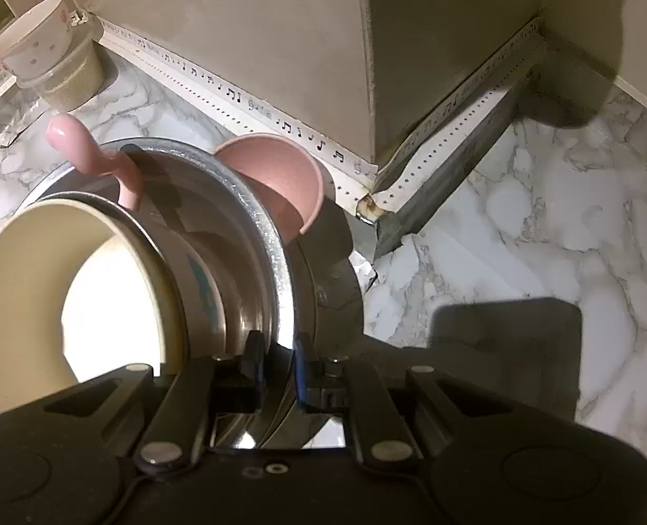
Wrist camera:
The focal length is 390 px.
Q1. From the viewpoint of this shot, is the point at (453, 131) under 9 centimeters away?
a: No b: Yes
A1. a

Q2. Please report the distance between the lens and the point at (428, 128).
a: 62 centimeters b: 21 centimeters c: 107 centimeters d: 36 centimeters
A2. b

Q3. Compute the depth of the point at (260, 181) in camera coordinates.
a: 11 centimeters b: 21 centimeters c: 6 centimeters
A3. b

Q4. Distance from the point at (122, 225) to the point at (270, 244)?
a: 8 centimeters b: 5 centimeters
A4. b

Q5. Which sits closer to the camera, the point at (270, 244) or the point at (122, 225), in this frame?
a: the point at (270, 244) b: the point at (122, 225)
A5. b

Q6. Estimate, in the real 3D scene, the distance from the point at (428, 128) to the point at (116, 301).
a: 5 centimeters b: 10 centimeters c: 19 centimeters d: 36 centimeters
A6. c

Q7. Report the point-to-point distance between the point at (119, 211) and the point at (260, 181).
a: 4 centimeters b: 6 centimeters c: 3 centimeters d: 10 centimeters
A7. d

